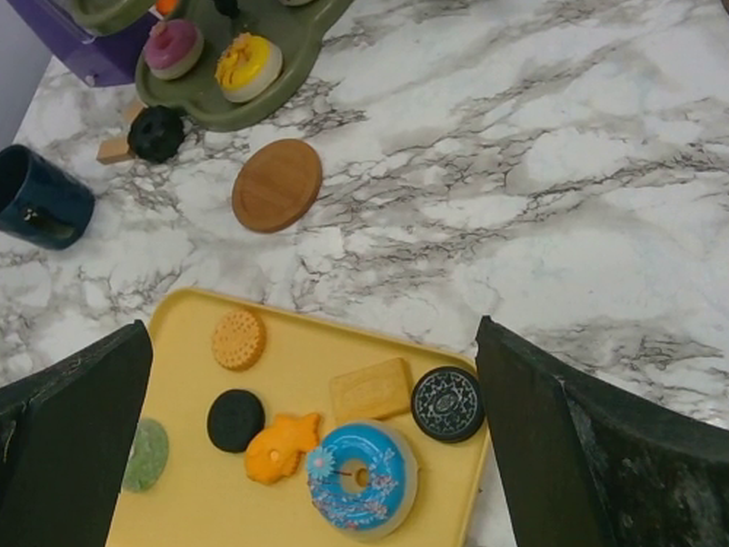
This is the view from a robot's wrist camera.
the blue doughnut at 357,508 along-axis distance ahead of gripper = 2.4 cm
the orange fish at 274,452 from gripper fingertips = 26.7 cm
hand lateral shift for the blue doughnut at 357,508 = right 2.0 cm
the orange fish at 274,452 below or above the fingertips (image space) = below
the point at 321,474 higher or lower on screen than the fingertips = lower
